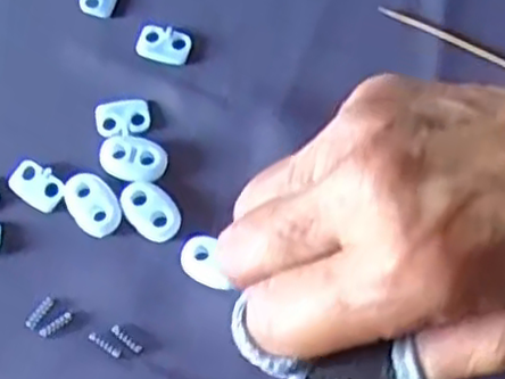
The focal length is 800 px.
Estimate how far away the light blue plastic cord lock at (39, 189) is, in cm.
27.2
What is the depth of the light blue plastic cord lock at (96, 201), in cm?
26.9
